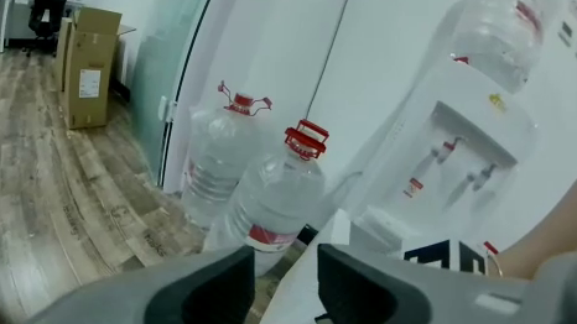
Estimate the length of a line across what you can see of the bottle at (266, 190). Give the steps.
True span ≈ 21.8 cm
Edges: (243, 177), (308, 215)
Span in pixels = √((308 - 243)² + (215 - 177)²) = 75 px
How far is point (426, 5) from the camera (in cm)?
45.5
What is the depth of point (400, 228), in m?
0.399
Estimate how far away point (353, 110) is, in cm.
64.3
